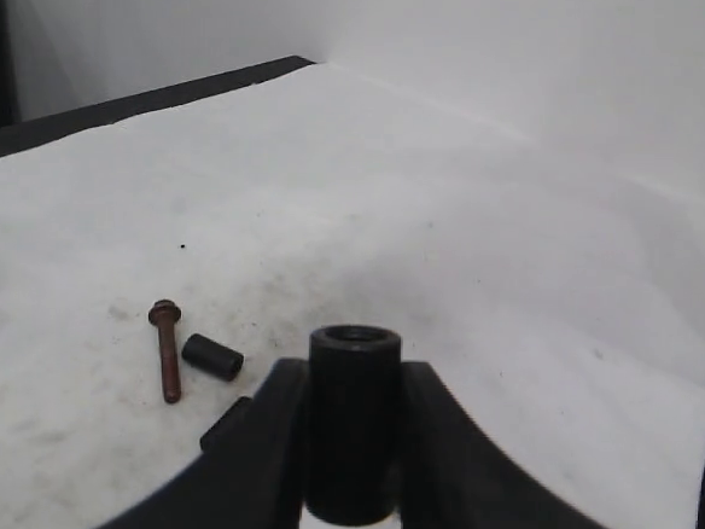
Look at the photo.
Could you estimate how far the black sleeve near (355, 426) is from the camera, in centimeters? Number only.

10.6

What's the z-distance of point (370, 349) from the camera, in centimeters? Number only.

10.6

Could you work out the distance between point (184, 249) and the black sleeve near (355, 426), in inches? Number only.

15.0

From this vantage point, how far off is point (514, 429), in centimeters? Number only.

36.6

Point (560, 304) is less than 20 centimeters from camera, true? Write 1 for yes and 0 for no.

0

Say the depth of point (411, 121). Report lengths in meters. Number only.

0.748

